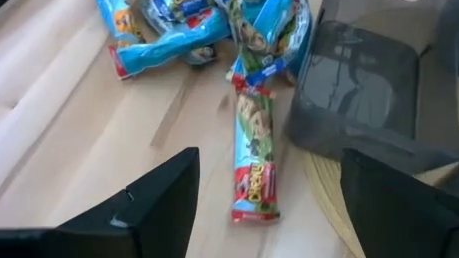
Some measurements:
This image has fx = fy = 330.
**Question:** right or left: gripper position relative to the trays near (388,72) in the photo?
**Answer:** left

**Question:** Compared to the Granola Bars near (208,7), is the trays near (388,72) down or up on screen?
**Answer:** down

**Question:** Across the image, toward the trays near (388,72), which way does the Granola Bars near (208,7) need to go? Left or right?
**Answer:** right

